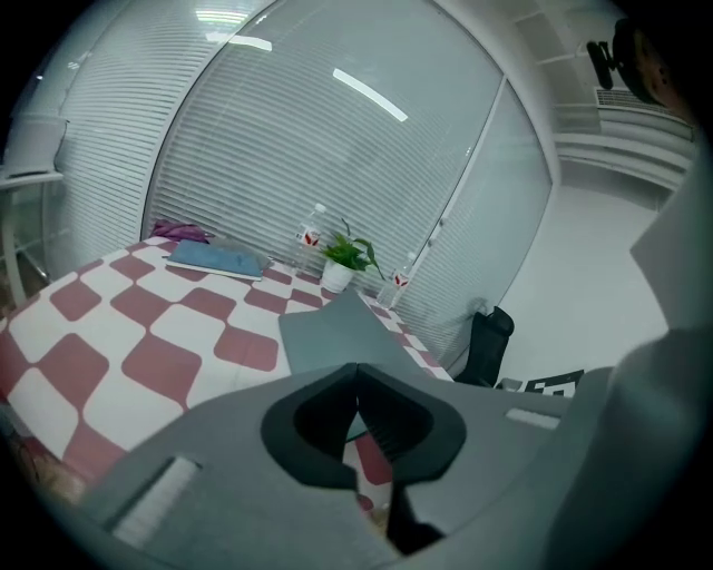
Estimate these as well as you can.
<question>Am I right that pixel 293,183 is closer to the camera than pixel 507,244, or not?</question>
<answer>Yep</answer>
<question>Am I right that pixel 371,224 is closer to the camera than pixel 398,265, or not?</question>
<answer>Yep</answer>
<question>Am I right that pixel 392,213 is closer to the camera than pixel 304,207, or not?</question>
<answer>Nope</answer>
<question>Estimate the true distance between pixel 218,155 and pixel 371,224. No need to be exact. Use a full sentence.</question>
<answer>distance from pixel 218,155 to pixel 371,224 is roughly 57 centimetres</answer>
